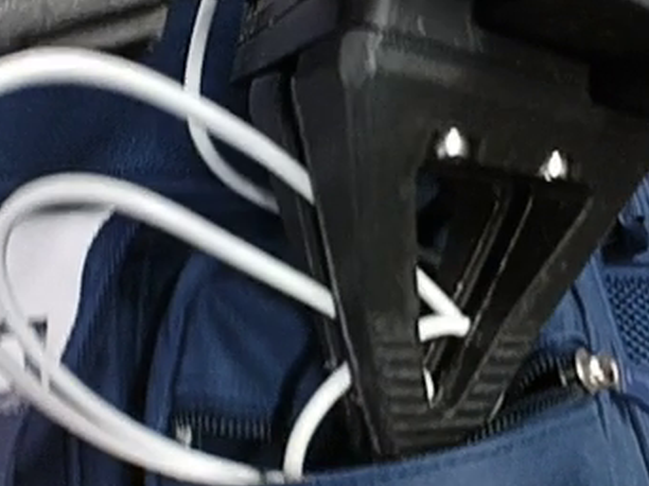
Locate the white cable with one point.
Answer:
[74, 190]

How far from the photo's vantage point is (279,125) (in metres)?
0.117

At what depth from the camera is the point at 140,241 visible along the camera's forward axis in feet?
0.518

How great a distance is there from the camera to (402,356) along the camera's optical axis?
0.350 feet

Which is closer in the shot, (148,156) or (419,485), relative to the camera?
(419,485)

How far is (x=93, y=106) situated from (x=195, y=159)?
32mm

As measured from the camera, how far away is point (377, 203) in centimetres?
9.5

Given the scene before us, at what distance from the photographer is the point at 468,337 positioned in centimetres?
11.8

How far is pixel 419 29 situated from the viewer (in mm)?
87

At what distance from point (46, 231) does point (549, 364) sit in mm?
131

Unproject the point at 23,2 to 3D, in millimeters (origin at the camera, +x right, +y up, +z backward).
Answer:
(-40, 30, -74)

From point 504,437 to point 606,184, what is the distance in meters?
0.050

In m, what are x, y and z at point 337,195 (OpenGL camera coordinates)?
(0.002, 0.007, -0.098)

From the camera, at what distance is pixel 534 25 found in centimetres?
8.6

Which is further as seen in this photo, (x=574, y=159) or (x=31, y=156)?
(x=31, y=156)

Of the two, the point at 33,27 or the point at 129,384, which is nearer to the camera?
the point at 33,27

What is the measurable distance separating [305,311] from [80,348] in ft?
0.183

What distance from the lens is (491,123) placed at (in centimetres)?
9.6
